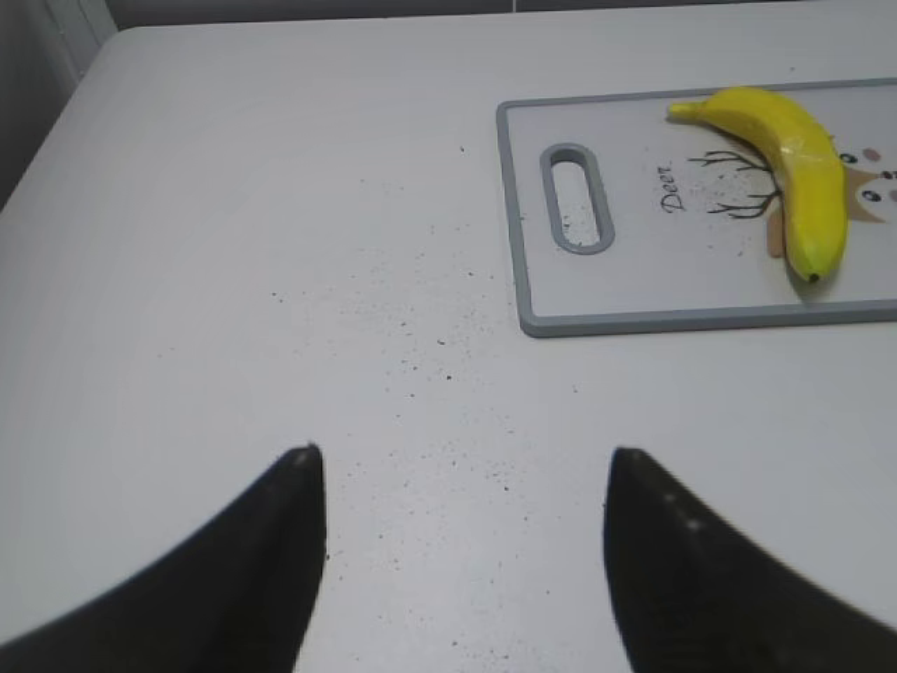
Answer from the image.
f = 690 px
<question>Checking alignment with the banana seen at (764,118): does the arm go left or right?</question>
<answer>right</answer>
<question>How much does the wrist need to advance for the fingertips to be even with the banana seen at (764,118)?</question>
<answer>0.384 m</answer>
